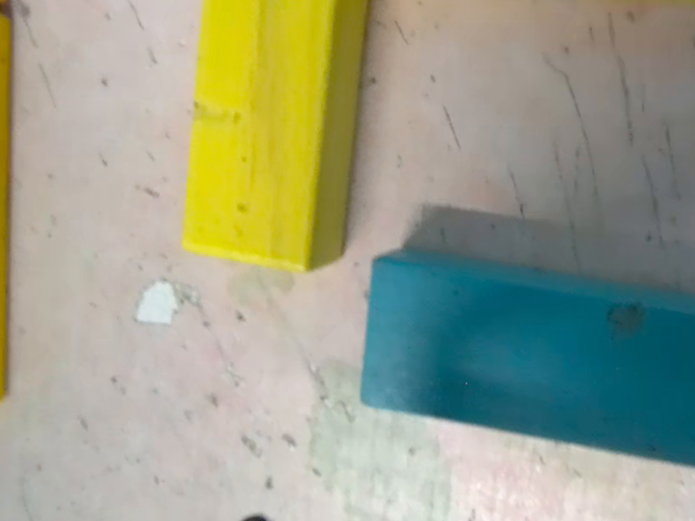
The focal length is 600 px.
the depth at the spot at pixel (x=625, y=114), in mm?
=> About 115 mm from the camera.
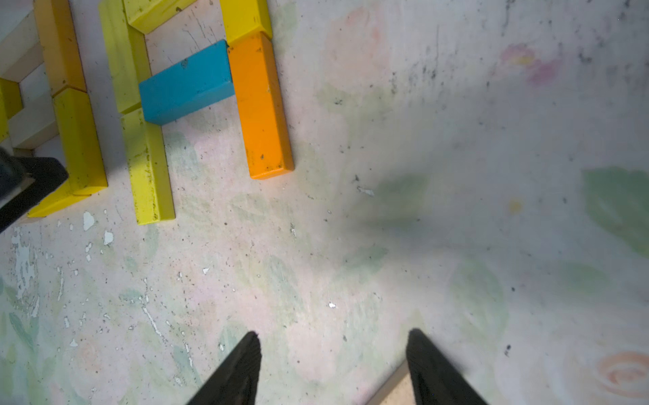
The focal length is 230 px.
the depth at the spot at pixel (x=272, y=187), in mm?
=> About 174 mm from the camera.
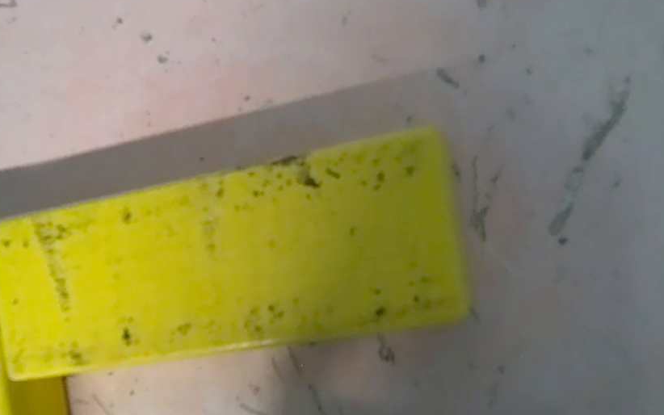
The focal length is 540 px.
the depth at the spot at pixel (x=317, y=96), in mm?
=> About 107 mm from the camera.
